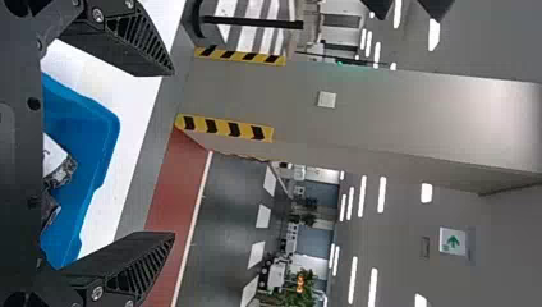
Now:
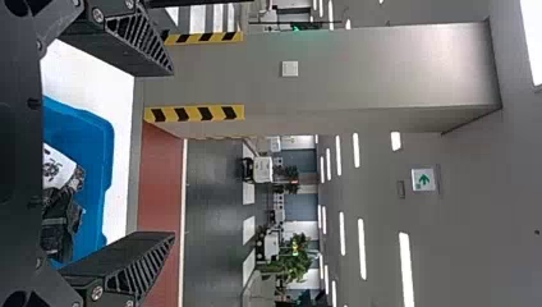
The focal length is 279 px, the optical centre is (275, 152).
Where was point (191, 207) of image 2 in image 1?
[202, 220]
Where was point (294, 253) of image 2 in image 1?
[298, 290]
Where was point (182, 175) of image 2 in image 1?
[200, 186]
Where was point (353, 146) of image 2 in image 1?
[379, 190]
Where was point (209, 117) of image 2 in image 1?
[236, 133]
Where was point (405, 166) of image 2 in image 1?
[434, 223]
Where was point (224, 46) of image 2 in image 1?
[265, 68]
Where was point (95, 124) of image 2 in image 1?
[100, 115]
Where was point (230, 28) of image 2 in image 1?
[276, 53]
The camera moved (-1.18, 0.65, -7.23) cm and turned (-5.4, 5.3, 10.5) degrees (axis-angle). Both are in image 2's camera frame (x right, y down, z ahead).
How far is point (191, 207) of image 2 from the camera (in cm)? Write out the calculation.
Match in image 1: (202, 220)
Lens distortion: small
Corrected for the turn = (202, 220) rotated by (5.4, -5.3, -10.5) degrees = (187, 209)
Shift in x = 187 − 191 = -4 px, too small to triangulate
Estimated depth ≈ 329.9 cm
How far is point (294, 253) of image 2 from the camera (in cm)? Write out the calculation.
Match in image 1: (298, 290)
Lens distortion: small
Corrected for the turn = (298, 290) rotated by (5.4, -5.3, -10.5) degrees = (293, 254)
Shift in x = 293 − 294 = -1 px, too small to triangulate
Estimated depth ≈ 873.3 cm
